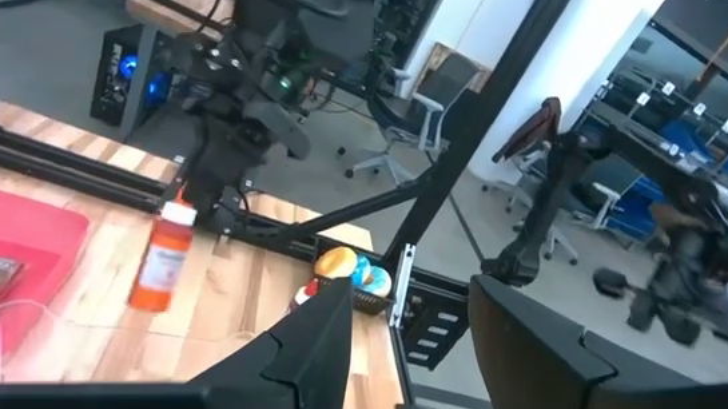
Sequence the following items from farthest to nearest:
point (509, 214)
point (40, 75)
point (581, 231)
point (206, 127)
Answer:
point (581, 231), point (509, 214), point (40, 75), point (206, 127)

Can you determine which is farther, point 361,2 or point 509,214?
point 509,214

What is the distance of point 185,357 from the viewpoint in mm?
533

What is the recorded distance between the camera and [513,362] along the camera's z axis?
79mm

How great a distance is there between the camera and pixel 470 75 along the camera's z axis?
3544 mm

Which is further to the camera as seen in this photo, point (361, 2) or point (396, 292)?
point (396, 292)

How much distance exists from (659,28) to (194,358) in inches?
215.46

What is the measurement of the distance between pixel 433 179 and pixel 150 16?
5.254 feet

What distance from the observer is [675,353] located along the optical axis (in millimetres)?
3248

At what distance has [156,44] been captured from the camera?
1.91m

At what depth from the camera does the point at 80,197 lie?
0.69 meters

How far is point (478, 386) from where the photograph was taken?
2.06 meters

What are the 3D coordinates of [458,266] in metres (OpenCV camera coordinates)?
(0.672, 0.440, 3.027)

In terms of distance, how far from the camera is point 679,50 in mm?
4463

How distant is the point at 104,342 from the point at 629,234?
5705mm

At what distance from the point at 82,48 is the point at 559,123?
14.186ft

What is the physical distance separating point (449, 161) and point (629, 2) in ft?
14.70

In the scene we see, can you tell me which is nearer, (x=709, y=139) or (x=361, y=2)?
(x=361, y=2)

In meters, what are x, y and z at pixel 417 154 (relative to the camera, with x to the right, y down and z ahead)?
(0.490, -0.452, 3.949)

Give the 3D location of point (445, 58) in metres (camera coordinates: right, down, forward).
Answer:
(0.704, -1.254, 3.739)

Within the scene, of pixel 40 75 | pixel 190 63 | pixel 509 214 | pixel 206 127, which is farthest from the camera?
pixel 509 214

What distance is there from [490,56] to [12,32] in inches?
146.04

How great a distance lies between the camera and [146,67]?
1926 millimetres
